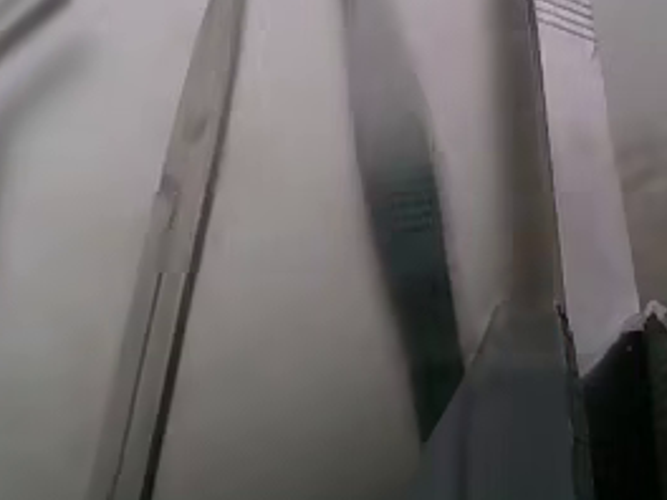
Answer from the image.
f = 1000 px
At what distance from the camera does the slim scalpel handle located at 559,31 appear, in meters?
That's 0.138 m.
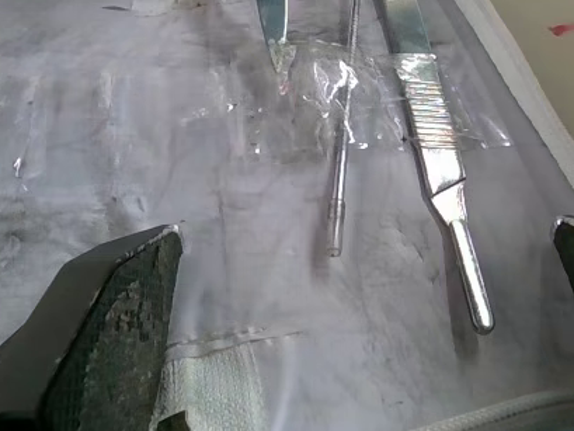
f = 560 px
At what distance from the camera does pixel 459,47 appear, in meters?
That's 0.142 m.
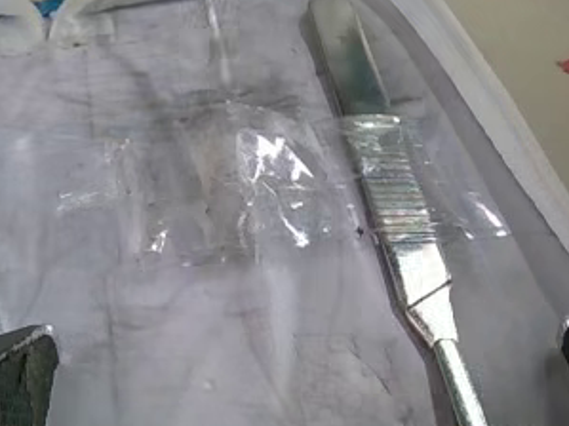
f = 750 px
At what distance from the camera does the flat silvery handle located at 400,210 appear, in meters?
That's 0.122 m.
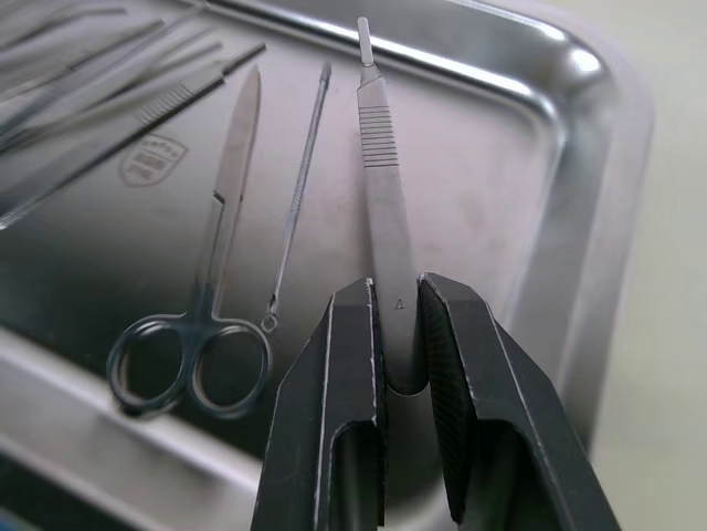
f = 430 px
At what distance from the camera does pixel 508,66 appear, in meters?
That's 0.156 m.
